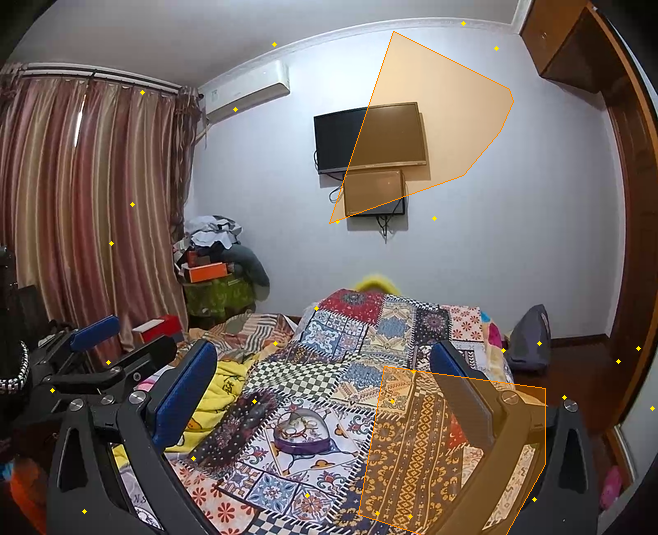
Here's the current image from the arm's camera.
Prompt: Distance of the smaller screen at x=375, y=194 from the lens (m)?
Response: 1.51 meters.

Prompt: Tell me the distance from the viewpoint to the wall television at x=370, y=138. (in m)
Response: 1.43 meters.

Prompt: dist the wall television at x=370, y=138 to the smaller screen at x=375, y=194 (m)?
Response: 0.37 meters.

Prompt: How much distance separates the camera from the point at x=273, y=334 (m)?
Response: 1.25 meters.

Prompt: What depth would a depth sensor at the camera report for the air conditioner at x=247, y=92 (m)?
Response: 1.62 meters.

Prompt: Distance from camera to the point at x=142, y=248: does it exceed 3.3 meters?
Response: No.

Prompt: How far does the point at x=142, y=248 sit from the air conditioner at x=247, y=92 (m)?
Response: 1.49 meters.

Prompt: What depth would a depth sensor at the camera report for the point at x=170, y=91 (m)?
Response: 1.66 meters.

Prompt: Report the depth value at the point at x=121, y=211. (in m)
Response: 1.44 meters.

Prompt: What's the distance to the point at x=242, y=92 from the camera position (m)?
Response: 1.64 meters.

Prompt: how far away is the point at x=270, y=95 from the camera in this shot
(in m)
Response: 1.66 meters.

